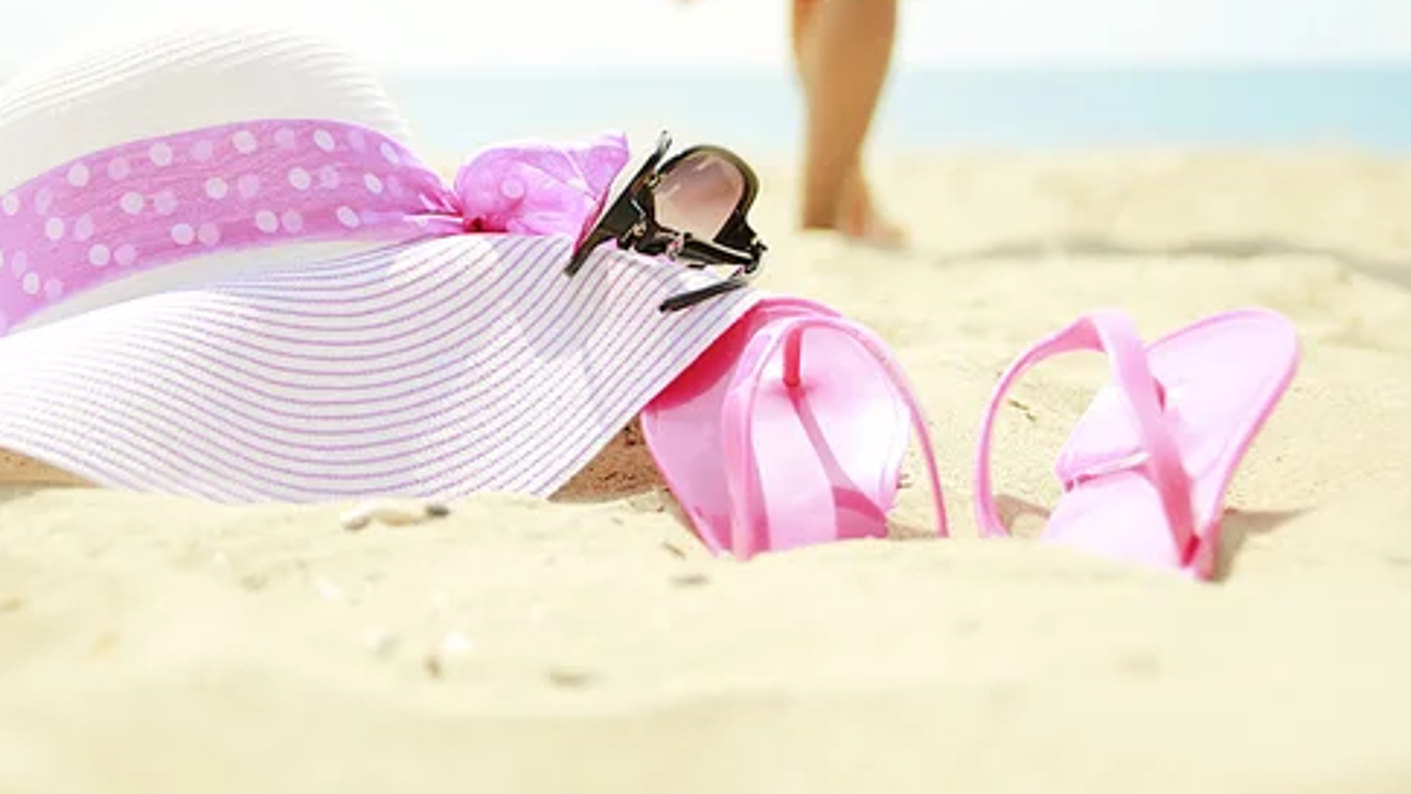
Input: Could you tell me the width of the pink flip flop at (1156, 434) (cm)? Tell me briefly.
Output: Probably around 8.8 centimeters.
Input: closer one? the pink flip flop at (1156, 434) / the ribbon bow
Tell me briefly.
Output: The pink flip flop.
